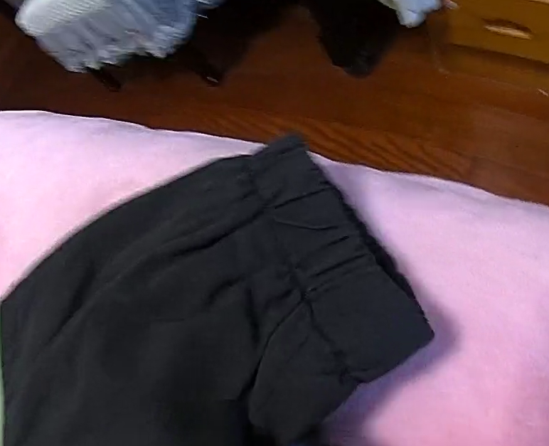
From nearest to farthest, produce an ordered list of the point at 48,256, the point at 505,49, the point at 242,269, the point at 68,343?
the point at 242,269, the point at 68,343, the point at 48,256, the point at 505,49

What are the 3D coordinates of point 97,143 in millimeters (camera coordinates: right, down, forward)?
(-113, -55, 264)

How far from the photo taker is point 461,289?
0.119 metres

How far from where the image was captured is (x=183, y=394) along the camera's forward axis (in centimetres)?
13.4

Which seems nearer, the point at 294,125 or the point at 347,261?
the point at 347,261

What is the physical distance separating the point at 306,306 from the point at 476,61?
861mm

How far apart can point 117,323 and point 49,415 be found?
0.060m

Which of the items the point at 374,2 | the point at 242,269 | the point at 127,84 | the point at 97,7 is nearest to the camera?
the point at 242,269

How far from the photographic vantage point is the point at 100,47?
1136 millimetres

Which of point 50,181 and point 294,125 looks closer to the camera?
point 50,181

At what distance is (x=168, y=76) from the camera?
4.320 feet

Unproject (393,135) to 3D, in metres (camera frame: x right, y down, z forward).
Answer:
(0.237, -0.181, 0.844)

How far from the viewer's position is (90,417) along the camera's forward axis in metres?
0.146

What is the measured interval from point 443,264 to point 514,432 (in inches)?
2.14

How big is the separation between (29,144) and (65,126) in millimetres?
43

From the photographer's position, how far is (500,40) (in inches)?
27.50

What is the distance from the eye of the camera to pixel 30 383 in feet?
0.553

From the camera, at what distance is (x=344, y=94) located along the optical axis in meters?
0.949

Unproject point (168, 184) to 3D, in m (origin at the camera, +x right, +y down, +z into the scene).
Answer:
(-0.044, -0.017, 0.180)

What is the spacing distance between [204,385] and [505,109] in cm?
83.9

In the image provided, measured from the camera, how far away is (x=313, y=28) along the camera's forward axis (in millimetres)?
1108

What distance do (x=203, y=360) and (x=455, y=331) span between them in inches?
3.12

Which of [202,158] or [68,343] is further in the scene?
[202,158]
